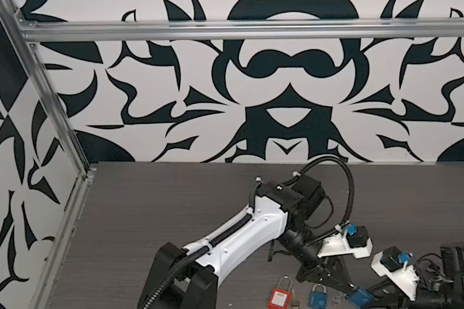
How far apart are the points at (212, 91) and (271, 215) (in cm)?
56.4
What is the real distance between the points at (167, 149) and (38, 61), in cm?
38.5
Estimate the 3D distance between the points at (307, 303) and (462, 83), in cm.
68.2
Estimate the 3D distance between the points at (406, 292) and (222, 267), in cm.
33.1
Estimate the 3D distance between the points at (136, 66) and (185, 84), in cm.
12.4
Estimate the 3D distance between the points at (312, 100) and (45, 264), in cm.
80.6
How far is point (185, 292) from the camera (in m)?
0.554
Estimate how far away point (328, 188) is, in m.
1.232
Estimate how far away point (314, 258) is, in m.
0.776
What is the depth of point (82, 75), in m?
1.067
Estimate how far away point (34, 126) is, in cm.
105.1
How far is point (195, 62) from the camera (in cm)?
104.5
